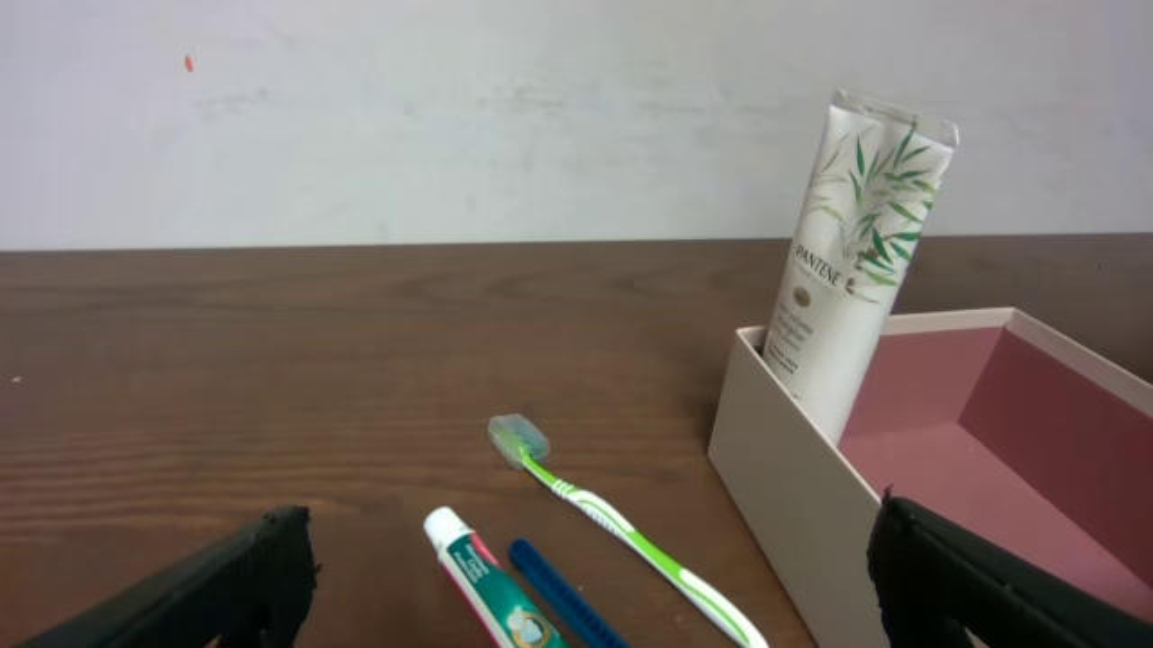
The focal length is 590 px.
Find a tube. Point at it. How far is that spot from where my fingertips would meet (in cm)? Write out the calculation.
Where the fingertips would meet: at (575, 533), depth ≈ 9.5 cm
Tube: at (887, 144), depth ≈ 22.8 cm
Forward = object depth − fingertip depth = 22.8 − 9.5 = 13.3 cm
Right of the fingertips ≈ 12.1 cm
Down from the fingertips ≈ -10.5 cm
Distance = √(forward² + right² + down²) = √(13.3² + 12.1² + (-10.5)²) = 20.8 cm
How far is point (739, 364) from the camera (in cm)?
30.6
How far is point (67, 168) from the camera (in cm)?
51.4
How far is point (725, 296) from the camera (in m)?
0.55
